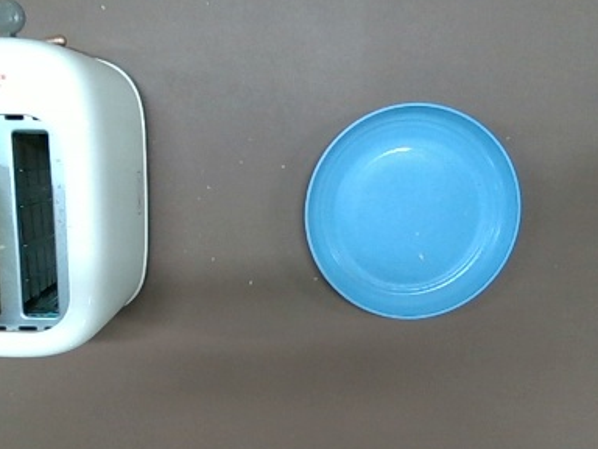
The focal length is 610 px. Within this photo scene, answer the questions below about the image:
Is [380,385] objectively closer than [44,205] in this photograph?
No

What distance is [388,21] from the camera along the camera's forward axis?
557 mm

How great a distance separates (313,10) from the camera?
55.2 centimetres

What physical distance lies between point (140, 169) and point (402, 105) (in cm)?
23.8

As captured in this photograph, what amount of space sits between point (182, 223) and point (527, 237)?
0.331 m

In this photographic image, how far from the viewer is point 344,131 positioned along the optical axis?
21.29 inches

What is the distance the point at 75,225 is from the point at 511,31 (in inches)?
16.46

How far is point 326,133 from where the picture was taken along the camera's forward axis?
0.567 metres

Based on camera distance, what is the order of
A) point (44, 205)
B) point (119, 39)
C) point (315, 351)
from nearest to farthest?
point (44, 205), point (119, 39), point (315, 351)

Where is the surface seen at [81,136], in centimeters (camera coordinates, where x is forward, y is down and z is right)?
(40.3, -5.9, -14.6)

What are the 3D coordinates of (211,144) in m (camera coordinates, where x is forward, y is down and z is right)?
(0.563, -0.074, -0.082)

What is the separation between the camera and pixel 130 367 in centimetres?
58.8

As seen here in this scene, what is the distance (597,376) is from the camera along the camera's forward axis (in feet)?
2.004

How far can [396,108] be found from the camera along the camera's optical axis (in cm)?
54.5

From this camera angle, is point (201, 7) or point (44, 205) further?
point (201, 7)

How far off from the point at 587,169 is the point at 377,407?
30.7cm

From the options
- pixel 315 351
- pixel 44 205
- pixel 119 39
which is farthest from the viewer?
pixel 315 351

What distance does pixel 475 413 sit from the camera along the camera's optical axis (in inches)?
24.02

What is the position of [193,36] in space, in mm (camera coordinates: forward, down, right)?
(550, -170, -96)

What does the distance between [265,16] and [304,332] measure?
0.980 feet

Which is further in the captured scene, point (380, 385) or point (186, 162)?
point (380, 385)

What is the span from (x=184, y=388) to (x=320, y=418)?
140 millimetres

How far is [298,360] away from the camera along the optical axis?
595mm
